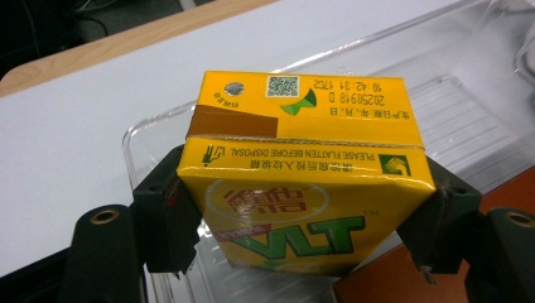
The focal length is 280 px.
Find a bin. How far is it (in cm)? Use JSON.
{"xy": [466, 107], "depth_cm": 22.6}
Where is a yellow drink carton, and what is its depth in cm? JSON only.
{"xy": [302, 171], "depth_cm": 6.9}
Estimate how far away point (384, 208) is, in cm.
7.7
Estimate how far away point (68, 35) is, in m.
1.214
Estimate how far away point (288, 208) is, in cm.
8.1
